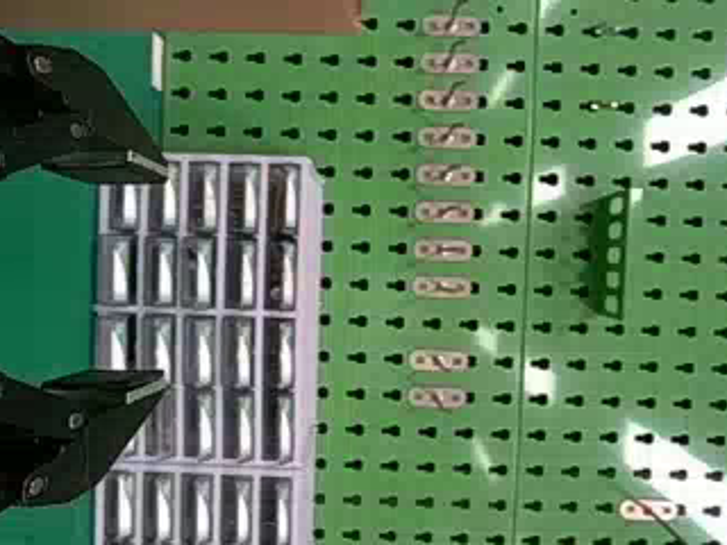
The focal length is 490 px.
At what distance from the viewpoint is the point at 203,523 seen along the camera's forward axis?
565 mm

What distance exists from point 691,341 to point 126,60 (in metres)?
0.883

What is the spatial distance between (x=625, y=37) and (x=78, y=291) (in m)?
0.813

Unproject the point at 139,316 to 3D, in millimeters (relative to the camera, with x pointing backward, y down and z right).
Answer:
(-565, 51, -256)

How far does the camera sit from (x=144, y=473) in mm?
573

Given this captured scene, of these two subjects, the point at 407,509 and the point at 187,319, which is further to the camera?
the point at 407,509

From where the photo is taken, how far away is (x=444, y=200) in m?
0.729

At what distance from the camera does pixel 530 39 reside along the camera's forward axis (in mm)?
720

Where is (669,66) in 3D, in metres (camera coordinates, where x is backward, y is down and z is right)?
(-0.714, -0.305, 0.453)

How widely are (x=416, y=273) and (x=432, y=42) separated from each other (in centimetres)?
34.5

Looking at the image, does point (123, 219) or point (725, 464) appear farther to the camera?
point (725, 464)

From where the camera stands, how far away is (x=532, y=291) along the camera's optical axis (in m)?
0.725

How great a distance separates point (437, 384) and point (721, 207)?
50.0cm

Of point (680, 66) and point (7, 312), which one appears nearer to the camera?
point (7, 312)

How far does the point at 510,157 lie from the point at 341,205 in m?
0.259

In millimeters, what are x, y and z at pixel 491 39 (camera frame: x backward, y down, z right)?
(-723, -345, 190)

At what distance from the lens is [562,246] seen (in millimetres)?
724

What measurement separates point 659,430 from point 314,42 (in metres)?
0.782

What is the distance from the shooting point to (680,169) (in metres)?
0.716

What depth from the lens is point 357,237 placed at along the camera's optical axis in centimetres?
73.2

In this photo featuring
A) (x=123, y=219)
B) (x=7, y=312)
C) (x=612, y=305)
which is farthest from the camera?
(x=612, y=305)

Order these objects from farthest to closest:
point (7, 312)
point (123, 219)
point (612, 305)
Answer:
point (612, 305)
point (123, 219)
point (7, 312)

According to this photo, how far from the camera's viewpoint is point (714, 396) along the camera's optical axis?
0.720m
